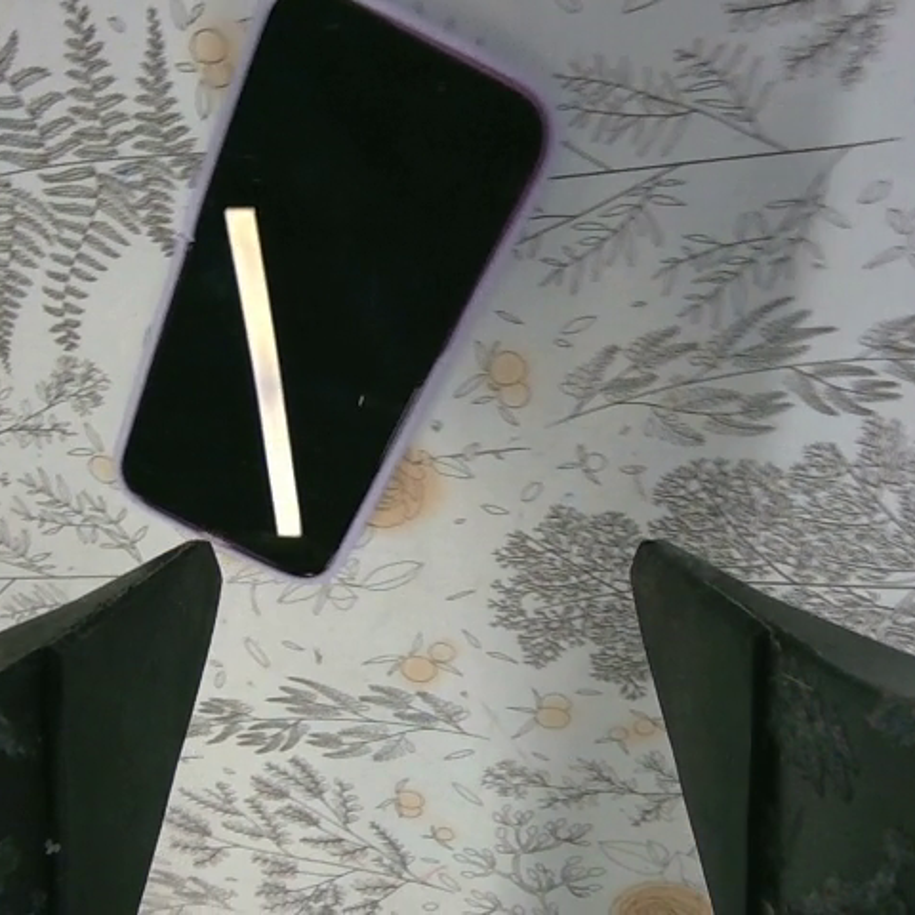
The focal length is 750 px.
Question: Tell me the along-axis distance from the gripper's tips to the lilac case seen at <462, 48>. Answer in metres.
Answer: 0.11 m

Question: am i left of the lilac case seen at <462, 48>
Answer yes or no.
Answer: Yes

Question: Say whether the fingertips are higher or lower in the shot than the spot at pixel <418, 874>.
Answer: Higher

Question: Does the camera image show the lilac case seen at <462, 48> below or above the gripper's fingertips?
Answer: Above

